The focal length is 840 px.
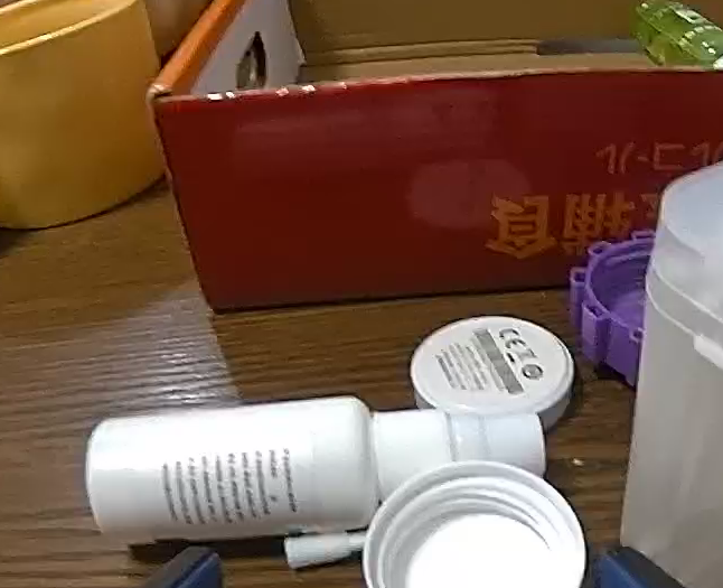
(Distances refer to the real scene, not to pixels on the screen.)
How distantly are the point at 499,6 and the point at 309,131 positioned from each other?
23.6 centimetres

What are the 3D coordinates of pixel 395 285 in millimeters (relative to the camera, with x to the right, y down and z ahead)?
(10, -3, 243)

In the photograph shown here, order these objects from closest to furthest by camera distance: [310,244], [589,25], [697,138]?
1. [697,138]
2. [310,244]
3. [589,25]

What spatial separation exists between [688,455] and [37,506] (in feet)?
0.502

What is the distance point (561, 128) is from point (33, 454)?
0.536 ft

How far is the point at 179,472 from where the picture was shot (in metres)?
0.163

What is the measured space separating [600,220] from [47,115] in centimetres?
20.0

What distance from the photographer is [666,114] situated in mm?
205

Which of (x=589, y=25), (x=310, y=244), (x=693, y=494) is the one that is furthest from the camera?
(x=589, y=25)

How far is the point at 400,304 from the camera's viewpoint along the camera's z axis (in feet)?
0.808

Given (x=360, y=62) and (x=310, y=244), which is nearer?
(x=310, y=244)

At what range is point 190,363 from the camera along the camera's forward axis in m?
0.235

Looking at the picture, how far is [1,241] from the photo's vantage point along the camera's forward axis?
31.4 cm

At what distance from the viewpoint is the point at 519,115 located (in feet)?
0.680

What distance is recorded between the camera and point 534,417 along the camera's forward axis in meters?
0.172

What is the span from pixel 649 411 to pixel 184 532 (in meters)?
0.097

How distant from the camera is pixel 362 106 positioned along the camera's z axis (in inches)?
8.20

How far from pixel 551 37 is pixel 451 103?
237 mm

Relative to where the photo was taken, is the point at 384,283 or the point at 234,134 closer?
the point at 234,134

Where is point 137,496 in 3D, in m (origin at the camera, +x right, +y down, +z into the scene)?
(-0.046, 0.041, 0.163)

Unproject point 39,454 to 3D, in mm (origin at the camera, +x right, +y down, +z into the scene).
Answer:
(-87, 41, 210)

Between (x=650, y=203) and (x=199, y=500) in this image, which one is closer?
(x=199, y=500)

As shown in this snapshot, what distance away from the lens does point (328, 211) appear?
0.228 meters
